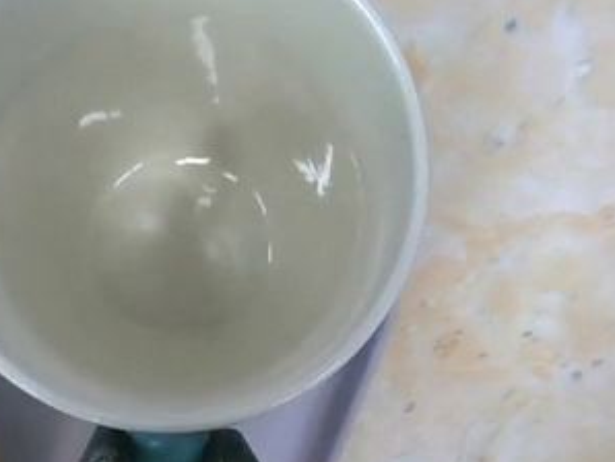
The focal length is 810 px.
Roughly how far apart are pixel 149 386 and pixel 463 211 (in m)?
0.15

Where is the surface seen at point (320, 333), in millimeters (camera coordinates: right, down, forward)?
(2, 17, 132)

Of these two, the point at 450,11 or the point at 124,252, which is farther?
the point at 450,11

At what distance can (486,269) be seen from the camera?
258mm

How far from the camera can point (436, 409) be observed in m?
0.25

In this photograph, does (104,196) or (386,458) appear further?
(386,458)

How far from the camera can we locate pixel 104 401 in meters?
0.12

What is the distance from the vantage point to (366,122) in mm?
144

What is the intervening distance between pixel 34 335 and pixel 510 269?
16.9 cm

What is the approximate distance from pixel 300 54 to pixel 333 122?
1.3 cm

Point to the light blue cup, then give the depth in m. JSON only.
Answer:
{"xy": [166, 161], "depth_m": 0.161}

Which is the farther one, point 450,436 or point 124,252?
point 450,436

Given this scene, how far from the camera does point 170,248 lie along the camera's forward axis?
161 mm

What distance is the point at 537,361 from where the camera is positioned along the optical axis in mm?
261

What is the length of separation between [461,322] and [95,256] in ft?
0.45

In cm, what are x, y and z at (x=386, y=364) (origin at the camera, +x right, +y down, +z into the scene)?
(2.4, 4.1, 25.1)

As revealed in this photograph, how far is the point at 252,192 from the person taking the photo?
16.2cm

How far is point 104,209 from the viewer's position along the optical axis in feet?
0.52
